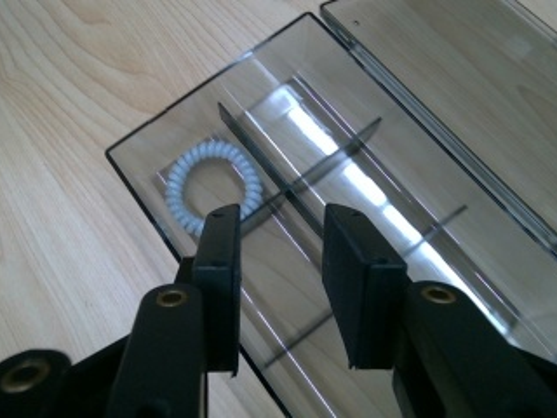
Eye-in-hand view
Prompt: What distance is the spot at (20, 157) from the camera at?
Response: About 219 millimetres from the camera.

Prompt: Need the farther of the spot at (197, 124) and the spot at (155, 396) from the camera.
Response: It's the spot at (197, 124).

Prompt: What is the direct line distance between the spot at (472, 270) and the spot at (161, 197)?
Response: approx 170 millimetres

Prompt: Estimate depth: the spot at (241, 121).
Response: 222 millimetres from the camera.

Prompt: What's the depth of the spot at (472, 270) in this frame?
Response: Its depth is about 200 millimetres.

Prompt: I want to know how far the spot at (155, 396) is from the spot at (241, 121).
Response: About 191 millimetres.

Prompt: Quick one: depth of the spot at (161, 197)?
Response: 210 millimetres from the camera.

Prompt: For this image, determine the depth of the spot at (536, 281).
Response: Close to 198 millimetres.

